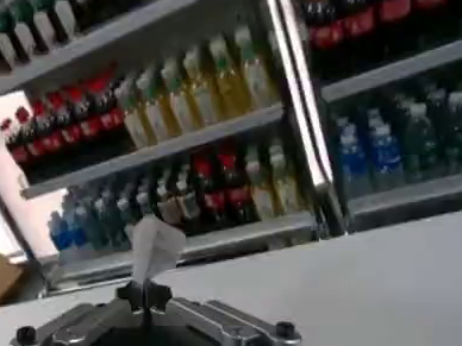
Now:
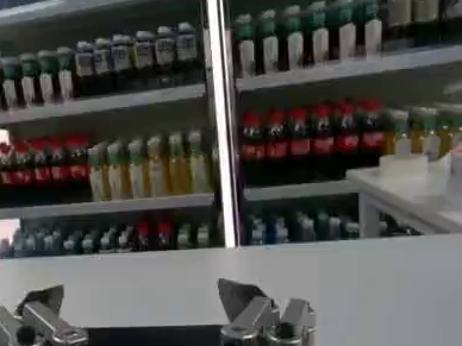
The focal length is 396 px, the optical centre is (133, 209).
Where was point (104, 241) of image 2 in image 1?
[160, 191]
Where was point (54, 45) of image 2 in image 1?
out of view
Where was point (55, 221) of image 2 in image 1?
[102, 179]
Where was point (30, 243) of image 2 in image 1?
[81, 212]
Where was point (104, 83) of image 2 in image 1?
[112, 2]
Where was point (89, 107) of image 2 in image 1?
[102, 38]
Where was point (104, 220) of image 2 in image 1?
[155, 164]
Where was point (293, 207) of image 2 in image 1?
[390, 89]
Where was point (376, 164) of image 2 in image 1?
out of view
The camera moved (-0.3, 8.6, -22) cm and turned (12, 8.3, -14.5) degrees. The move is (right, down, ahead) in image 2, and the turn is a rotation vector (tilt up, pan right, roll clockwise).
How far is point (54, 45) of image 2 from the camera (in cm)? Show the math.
Match in image 1: out of view, so can't triangulate
Depth ≈ 161.4 cm
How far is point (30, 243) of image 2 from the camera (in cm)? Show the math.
Match in image 1: (81, 212)
Lens distortion: small
Corrected for the turn = (81, 212) rotated by (-12, -8.3, 14.5) degrees = (10, 275)
Disparity in y = 275 - 243 = 32 px
Pixels from centre = 275 - 209 = 66 px
Depth = (focal length * move down - pixels from centre * move ahead) / disparity = (396 * 8.6 - 66 * (-22)) / 32 = (3405.6 - (-1452)) / 32 = 4857.6 / 32 = 151.8 cm
